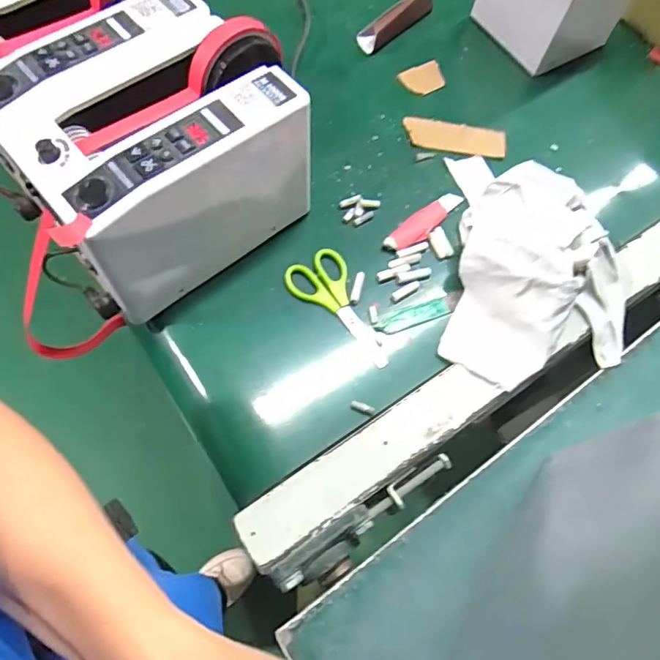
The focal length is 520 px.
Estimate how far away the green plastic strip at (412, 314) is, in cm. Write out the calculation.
Edge pixels: (375, 328), (448, 302)
True size ≈ 7.5 cm
Size in the image = sqrt((448 - 375)^2 + (328 - 302)^2) = 77 px
Distance = focal length * true size / size in the image = 520 * 7.5 / 77 = 50.6 cm
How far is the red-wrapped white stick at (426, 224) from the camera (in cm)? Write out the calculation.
Edge pixels: (389, 250), (458, 196)
True size ≈ 9.1 cm
Size in the image = sqrt((458 - 389)^2 + (250 - 196)^2) = 88 px
Distance = focal length * true size / size in the image = 520 * 9.1 / 88 = 53.8 cm
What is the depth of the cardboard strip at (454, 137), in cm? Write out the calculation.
Edge pixels: (404, 129), (506, 146)
True size ≈ 11.7 cm
Size in the image = sqrt((506 - 404)^2 + (146 - 129)^2) = 103 px
Distance = focal length * true size / size in the image = 520 * 11.7 / 103 = 59.1 cm
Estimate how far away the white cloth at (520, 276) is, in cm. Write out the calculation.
Edge pixels: (520, 163), (519, 384)
True size ≈ 20.7 cm
Size in the image = sqrt((520 - 519)^2 + (384 - 163)^2) = 221 px
Distance = focal length * true size / size in the image = 520 * 20.7 / 221 = 48.7 cm
